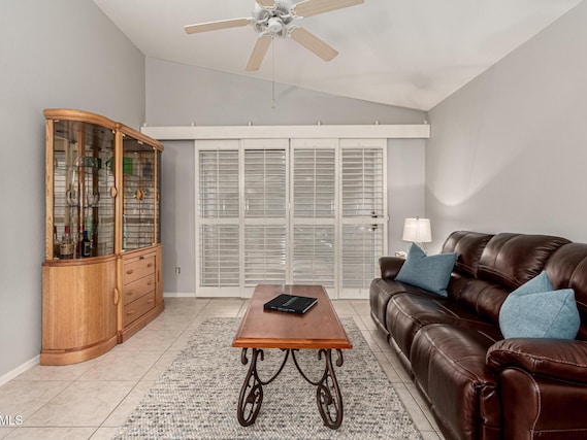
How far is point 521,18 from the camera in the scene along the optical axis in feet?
8.08

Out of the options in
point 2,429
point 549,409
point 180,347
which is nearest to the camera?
point 549,409

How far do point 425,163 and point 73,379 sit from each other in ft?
15.3

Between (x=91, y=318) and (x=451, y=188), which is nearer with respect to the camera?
(x=91, y=318)

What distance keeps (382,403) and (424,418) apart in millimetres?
251

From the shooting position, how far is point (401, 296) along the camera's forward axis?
2.77 m

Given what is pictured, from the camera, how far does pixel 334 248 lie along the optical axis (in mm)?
4635

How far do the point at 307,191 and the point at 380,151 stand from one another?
45.2 inches

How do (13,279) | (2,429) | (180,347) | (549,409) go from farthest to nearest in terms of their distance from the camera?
(180,347), (13,279), (2,429), (549,409)

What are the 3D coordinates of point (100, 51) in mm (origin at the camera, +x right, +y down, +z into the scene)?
(-2106, -1843, 3481)

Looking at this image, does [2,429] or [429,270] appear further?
[429,270]

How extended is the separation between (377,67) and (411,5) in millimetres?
1092

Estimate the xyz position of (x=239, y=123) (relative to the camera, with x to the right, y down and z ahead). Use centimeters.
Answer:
(-77, -138, 462)

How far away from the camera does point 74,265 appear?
8.61 feet

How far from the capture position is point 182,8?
3.19 meters

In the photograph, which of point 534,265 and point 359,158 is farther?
point 359,158

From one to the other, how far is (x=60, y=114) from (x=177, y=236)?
2354 mm

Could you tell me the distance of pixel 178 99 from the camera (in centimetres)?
460

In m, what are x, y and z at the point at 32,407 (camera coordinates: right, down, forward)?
(-1.66, 1.19, 2.01)

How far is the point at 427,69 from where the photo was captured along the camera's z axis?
3523mm

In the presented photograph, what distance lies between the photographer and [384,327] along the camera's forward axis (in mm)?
2978

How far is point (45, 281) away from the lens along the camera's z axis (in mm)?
2574

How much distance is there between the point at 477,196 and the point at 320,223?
6.32ft
